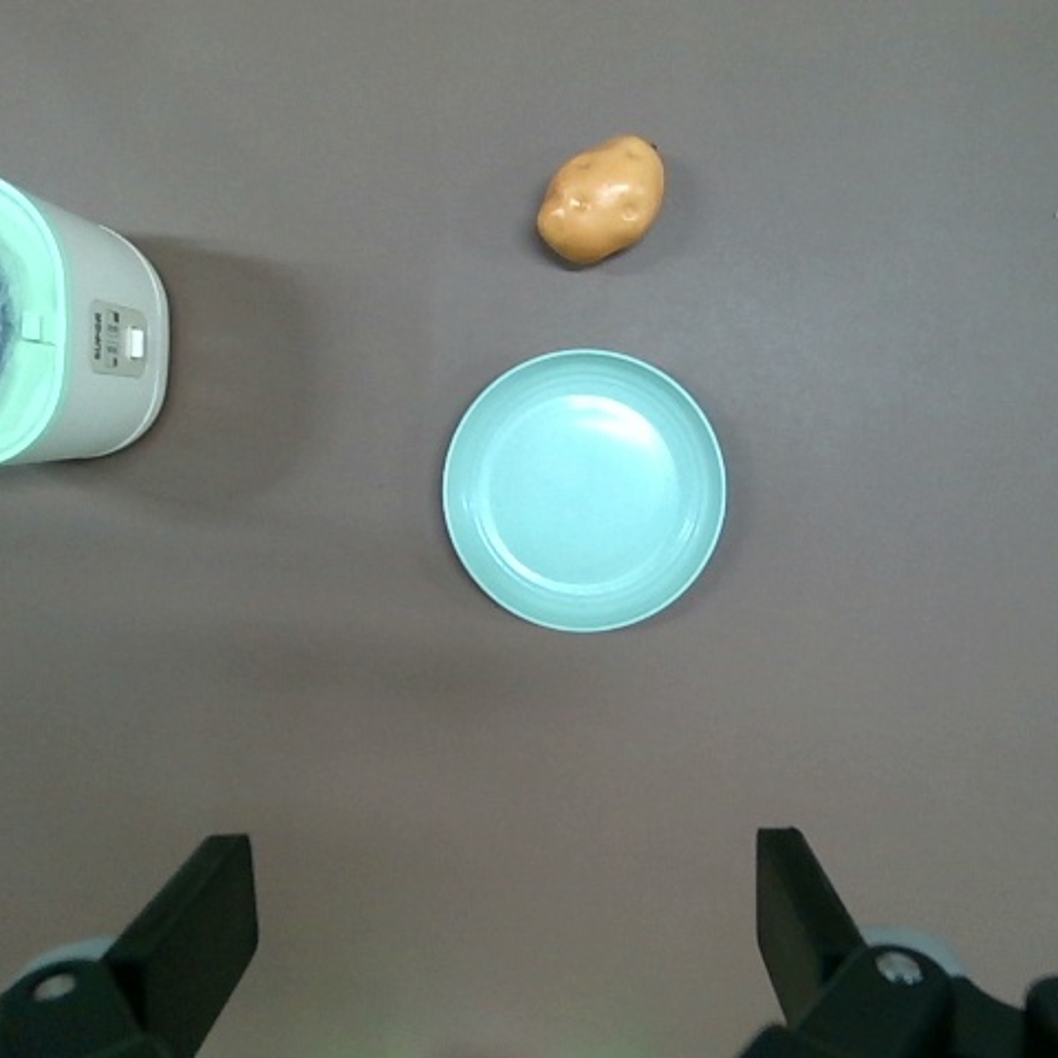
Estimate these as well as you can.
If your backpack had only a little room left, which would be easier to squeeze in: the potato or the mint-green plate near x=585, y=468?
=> The potato.
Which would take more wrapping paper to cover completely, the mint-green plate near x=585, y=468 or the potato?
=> The mint-green plate.
